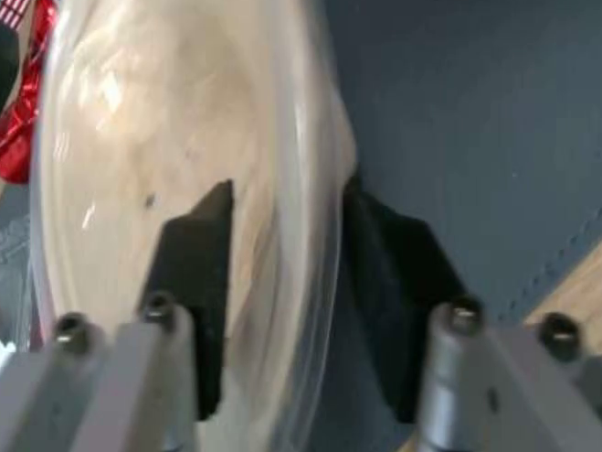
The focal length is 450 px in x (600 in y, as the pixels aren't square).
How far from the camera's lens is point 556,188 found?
0.384 ft

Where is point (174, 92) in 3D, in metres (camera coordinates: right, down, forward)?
(-0.047, -0.037, 0.158)

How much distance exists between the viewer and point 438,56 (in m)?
0.147

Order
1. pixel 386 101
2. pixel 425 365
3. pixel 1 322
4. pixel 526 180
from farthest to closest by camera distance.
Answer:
1. pixel 1 322
2. pixel 386 101
3. pixel 526 180
4. pixel 425 365

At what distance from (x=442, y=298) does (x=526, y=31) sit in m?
0.073

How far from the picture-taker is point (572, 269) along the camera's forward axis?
11.2 centimetres

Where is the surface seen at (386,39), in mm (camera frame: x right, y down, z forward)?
(30, -50, 162)

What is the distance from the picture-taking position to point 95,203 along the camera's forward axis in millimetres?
161

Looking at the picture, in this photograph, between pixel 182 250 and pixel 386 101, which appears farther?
pixel 386 101

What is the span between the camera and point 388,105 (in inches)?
6.09

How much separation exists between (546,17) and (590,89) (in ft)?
0.069

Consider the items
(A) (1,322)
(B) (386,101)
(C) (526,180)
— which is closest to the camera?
(C) (526,180)

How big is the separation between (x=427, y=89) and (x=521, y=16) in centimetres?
2.9

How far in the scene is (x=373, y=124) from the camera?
0.157 m

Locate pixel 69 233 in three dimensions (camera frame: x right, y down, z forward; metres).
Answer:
(-0.086, 0.002, 0.157)

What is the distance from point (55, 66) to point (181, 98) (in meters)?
0.060

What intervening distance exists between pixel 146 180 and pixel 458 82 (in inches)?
4.28

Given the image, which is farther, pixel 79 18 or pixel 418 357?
pixel 79 18

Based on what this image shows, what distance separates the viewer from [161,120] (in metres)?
0.160

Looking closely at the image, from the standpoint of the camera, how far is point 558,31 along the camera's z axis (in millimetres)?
125

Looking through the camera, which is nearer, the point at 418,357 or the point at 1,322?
the point at 418,357

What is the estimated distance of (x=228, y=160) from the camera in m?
0.147

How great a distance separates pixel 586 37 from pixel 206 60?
11.2cm
